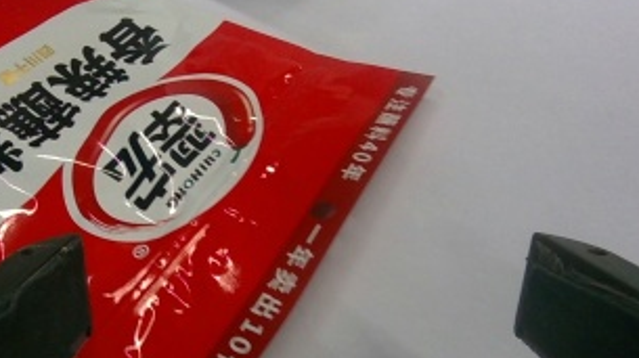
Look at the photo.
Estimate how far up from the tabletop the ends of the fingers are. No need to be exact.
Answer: 0.04 m
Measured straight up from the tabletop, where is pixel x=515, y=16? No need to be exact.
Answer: 0.00 m
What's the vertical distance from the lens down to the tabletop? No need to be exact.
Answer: 0.14 m
